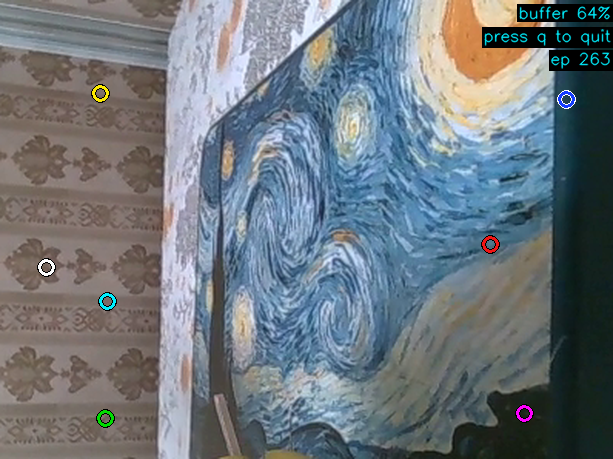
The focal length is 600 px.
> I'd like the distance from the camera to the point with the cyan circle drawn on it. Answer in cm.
Approximately 78.2 centimetres
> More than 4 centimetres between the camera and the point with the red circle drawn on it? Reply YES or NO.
YES
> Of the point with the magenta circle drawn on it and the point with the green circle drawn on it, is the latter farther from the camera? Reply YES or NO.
YES
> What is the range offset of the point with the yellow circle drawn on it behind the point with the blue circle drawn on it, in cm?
Approximately 76.2 centimetres
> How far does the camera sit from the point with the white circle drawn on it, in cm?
Approximately 76.2 centimetres
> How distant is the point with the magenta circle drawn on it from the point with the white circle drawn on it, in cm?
Approximately 78.1 centimetres
